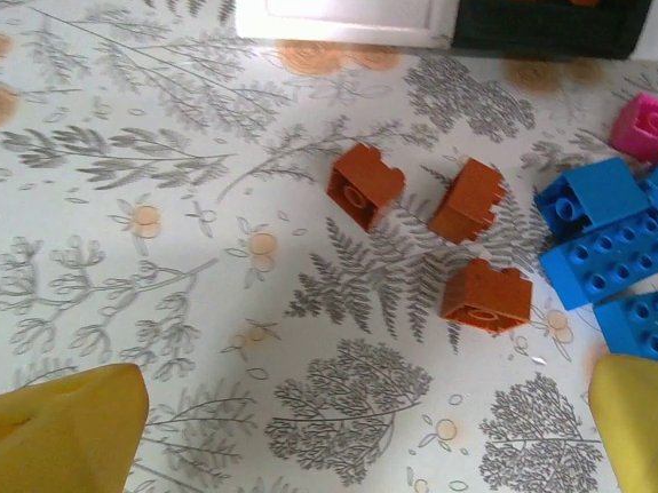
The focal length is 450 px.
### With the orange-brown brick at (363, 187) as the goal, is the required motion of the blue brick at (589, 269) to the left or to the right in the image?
Left.

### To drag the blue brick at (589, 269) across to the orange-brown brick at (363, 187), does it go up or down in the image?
Up.

